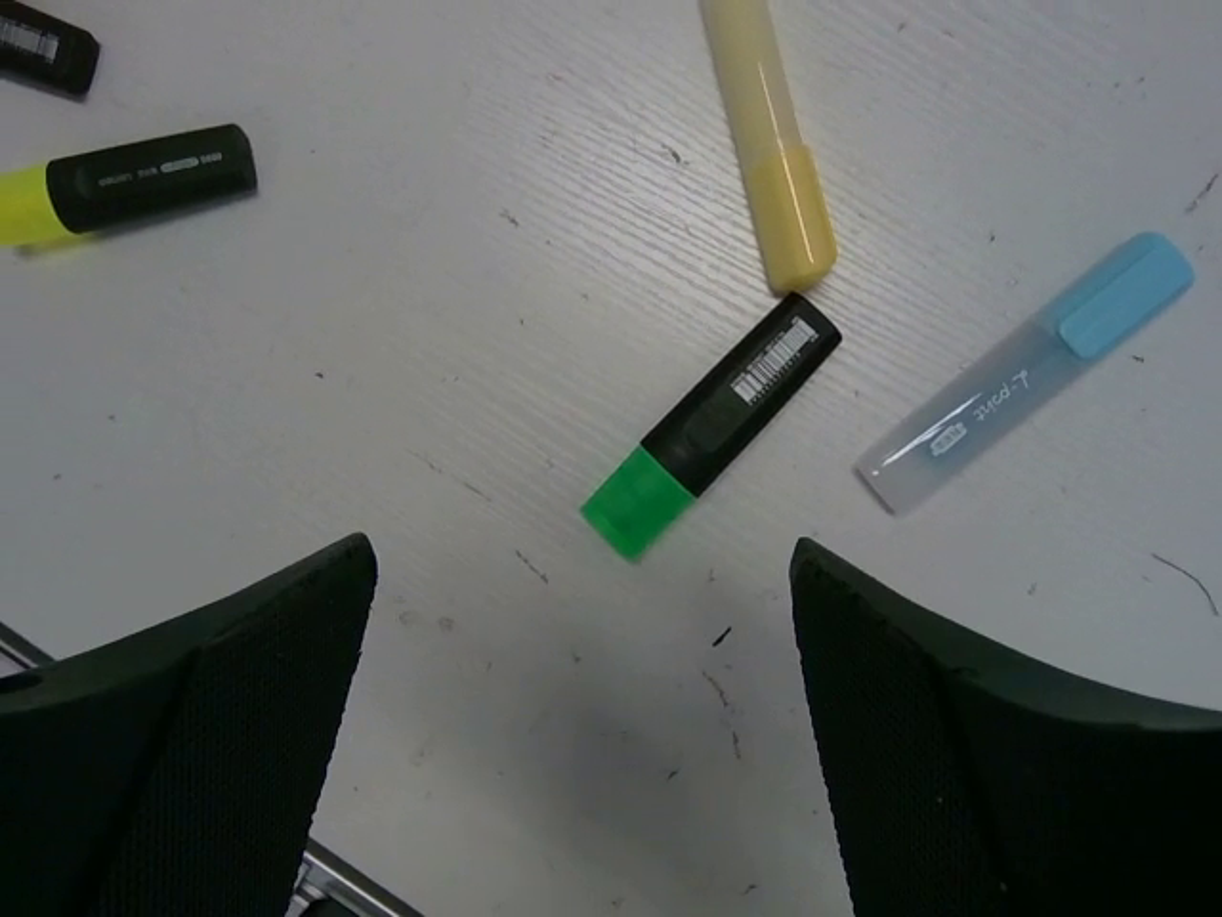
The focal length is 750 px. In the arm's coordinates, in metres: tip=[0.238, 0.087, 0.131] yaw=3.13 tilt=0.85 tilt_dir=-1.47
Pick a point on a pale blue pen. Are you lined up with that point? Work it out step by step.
Pale blue pen: pixel (1142, 276)
Where the gripper would land if lowered straight down: (633, 505)
Error right in the picture ≈ 0.158 m
Error up in the picture ≈ 0.074 m
Picture right, in the arm's axes = (cos(yaw), sin(yaw)) = (cos(3.13), sin(3.13)) = (-1.000, 0.012)
Picture up, in the arm's axes = (-sin(yaw), cos(yaw)) = (-0.012, -1.000)
Move = error right × picture right + error up × picture up = 0.158 × (-1.000, 0.012) + 0.074 × (-0.012, -1.000) = (-0.159, -0.072) m
New position = tip + move = (0.238, 0.087) + (-0.159, -0.072) = (0.079, 0.015) m
Distance to move = √((-0.159)² + (-0.072)²) = 0.175 m
Lined up (within 0.02 m)? 0.175 ≥ 0.02, so no
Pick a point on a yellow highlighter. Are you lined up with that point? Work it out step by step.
Yellow highlighter: pixel (791, 218)
Where the gripper would land if lowered straight down: (633, 505)
Error right in the picture ≈ 0.050 m
Error up in the picture ≈ 0.093 m
Picture right, in the arm's axes = (cos(yaw), sin(yaw)) = (cos(3.13), sin(3.13)) = (-1.000, 0.012)
Picture up, in the arm's axes = (-sin(yaw), cos(yaw)) = (-0.012, -1.000)
Move = error right × picture right + error up × picture up = 0.050 × (-1.000, 0.012) + 0.093 × (-0.012, -1.000) = (-0.051, -0.092) m
New position = tip + move = (0.238, 0.087) + (-0.051, -0.092) = (0.187, -0.005) m
Distance to move = √((-0.051)² + (-0.092)²) = 0.105 m
Lined up (within 0.02 m)? 0.105 ≥ 0.02, so no
